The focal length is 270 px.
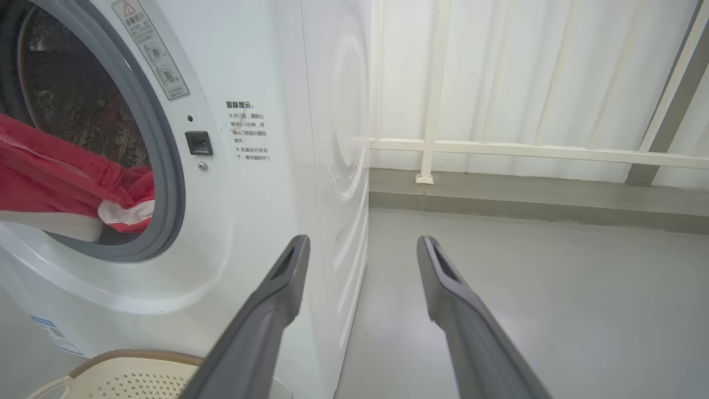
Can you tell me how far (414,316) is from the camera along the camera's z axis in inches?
26.41

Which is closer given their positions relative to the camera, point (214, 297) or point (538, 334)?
point (214, 297)

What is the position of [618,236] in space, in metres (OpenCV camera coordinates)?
(0.960, 0.053, 0.932)

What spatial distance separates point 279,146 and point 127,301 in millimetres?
385

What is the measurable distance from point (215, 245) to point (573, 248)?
1.072m

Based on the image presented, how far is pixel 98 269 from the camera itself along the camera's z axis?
1.286 feet

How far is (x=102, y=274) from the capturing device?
395 millimetres

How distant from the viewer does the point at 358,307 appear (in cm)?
69.9

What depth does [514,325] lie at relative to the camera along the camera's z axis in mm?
636

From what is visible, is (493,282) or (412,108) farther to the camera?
(412,108)

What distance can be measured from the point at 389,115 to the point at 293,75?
1046mm

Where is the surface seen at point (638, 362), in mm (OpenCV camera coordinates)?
(609, 299, 534)

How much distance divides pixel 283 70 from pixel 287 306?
0.577 ft

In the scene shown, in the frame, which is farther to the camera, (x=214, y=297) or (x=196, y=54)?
(x=214, y=297)

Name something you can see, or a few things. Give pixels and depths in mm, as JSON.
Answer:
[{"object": "white railing", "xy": [498, 148], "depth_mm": 1092}]

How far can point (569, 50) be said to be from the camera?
921 millimetres

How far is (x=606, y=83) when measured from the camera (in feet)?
3.068

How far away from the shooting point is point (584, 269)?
79.6 centimetres
